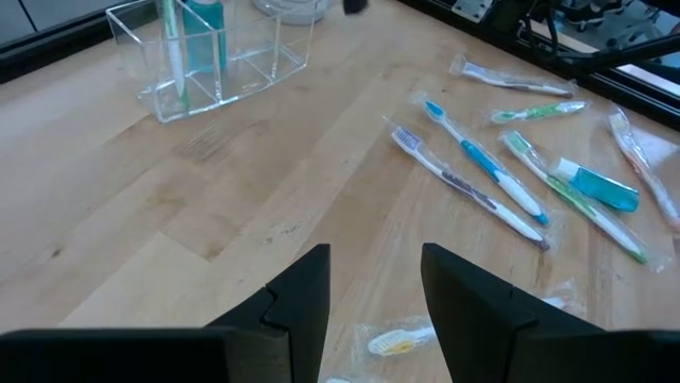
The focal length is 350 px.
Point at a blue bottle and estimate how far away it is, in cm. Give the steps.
Location: (598, 186)
Edge pixels: (554, 167), (638, 205)
Span in the image = √((638 − 554)² + (205 − 167)²) = 92 px
Actual span ≈ 9.2 cm
Depth = focal length × actual span ÷ span in the image = 350 × 9.2 ÷ 92 = 35.0 cm
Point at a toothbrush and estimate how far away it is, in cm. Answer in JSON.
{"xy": [508, 184], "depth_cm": 34.5}
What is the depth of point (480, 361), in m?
0.069
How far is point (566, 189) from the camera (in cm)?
36.6
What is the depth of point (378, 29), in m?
0.498
